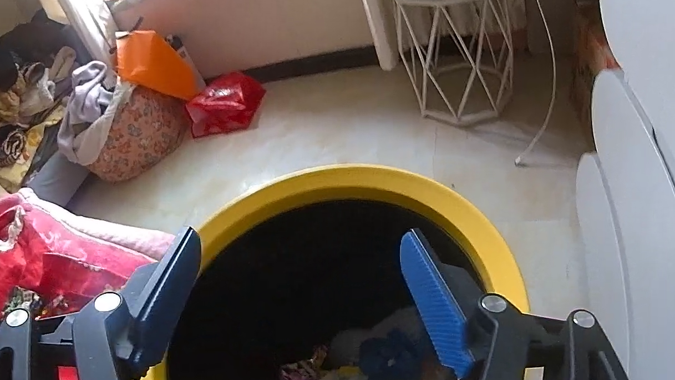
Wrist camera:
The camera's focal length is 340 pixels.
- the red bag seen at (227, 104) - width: 36 centimeters
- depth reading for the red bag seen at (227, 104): 143 centimeters
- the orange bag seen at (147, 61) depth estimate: 136 centimeters
